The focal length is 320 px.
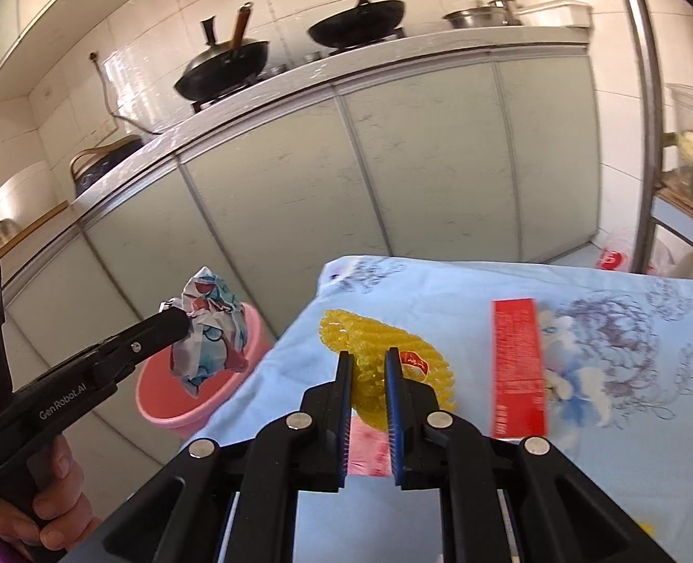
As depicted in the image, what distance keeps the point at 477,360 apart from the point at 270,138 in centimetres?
61.8

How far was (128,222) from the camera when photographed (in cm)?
69.1

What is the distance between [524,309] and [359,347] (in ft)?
0.65

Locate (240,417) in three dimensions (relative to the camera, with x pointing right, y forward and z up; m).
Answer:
(-0.111, 0.297, -0.141)

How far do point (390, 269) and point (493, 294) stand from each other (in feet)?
0.44

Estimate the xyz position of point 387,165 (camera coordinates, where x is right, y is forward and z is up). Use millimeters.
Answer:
(95, 713, 272)

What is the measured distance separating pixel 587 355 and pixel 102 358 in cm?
33.5

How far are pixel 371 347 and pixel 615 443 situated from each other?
207mm

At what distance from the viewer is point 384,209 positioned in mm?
770

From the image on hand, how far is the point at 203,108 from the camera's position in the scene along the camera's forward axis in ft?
2.58

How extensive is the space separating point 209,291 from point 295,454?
0.498 ft

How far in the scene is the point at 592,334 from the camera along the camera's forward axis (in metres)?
0.23

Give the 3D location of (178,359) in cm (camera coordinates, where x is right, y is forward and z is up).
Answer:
(-9.9, 16.6, -4.6)

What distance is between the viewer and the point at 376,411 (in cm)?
11.4

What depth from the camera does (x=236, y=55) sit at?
661 millimetres

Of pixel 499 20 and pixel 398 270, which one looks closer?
pixel 398 270

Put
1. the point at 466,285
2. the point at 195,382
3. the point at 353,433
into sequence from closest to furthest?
the point at 195,382
the point at 353,433
the point at 466,285

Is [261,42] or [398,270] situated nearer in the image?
[398,270]

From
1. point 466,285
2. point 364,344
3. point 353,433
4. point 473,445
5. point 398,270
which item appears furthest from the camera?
point 398,270

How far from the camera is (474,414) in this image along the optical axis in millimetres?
222

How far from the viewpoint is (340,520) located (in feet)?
0.61

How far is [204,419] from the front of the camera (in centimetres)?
30.9

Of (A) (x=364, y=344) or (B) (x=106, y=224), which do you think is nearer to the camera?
(A) (x=364, y=344)
